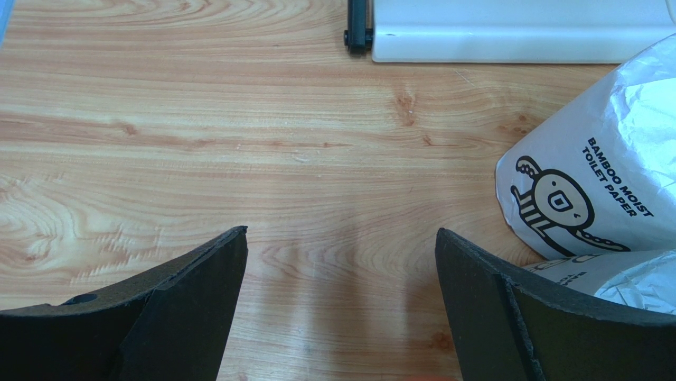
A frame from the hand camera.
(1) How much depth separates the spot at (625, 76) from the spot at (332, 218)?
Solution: approximately 3.8 in
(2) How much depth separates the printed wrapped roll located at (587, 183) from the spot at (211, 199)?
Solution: approximately 3.2 in
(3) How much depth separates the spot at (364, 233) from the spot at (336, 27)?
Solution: approximately 1.5 in
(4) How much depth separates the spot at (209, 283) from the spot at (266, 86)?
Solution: approximately 6.4 in
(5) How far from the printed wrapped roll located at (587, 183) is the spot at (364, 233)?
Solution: approximately 5.2 in
